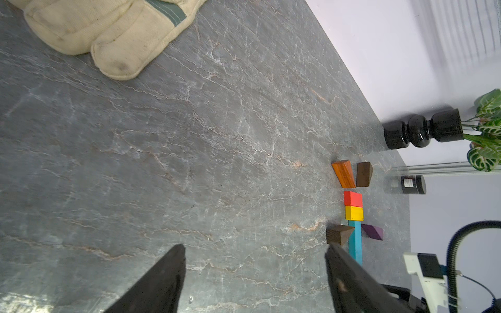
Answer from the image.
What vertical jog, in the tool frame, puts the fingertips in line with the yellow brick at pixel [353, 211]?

19.6 centimetres down.

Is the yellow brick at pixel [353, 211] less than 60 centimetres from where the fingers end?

Yes.

